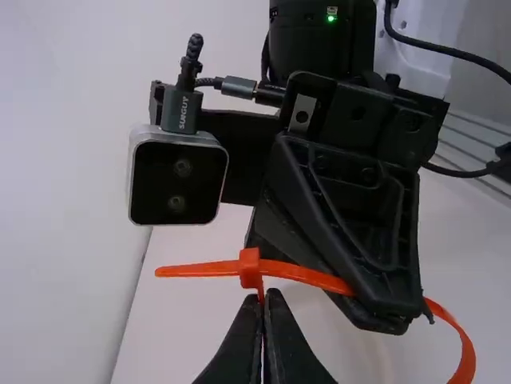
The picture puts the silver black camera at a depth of 13.8 cm.
